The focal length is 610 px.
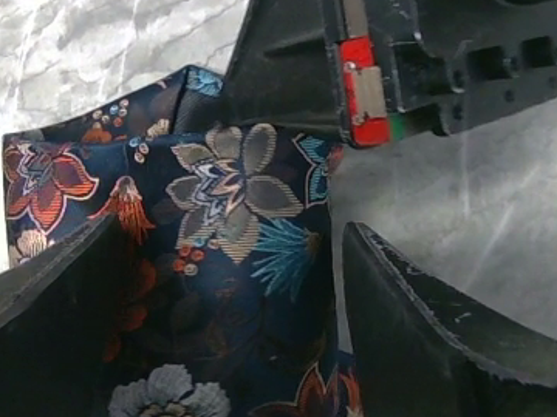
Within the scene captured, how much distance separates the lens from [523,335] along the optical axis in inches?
3.30

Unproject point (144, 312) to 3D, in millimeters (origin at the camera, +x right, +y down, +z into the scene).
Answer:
(-30, 23, 136)

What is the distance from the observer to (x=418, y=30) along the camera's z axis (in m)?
0.10

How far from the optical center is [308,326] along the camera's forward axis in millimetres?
140

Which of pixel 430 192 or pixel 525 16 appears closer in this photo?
pixel 525 16

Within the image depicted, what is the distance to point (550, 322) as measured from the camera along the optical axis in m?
0.20

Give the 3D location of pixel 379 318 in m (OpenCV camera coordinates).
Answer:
(0.019, 0.020, 0.115)

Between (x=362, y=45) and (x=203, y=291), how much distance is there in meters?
0.06

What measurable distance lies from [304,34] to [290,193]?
4.2cm

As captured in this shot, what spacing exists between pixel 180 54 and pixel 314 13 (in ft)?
0.23

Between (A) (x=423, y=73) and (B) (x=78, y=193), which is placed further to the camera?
(B) (x=78, y=193)

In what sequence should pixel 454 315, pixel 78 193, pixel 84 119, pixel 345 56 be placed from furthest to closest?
pixel 84 119
pixel 78 193
pixel 345 56
pixel 454 315

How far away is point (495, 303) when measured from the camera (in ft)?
0.65

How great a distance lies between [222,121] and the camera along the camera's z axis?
0.19 meters

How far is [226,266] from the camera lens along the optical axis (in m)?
0.14

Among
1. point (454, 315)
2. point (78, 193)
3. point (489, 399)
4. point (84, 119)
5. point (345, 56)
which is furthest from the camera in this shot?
point (84, 119)

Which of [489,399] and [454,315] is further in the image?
[454,315]

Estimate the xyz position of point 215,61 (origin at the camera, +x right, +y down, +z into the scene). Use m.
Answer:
(-0.021, -0.050, 0.202)

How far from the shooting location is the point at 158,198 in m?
0.14

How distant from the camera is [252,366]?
0.14 m

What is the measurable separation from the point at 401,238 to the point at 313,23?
8.2 centimetres

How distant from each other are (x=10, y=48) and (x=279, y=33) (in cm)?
10.3

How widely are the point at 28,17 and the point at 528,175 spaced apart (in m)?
0.18
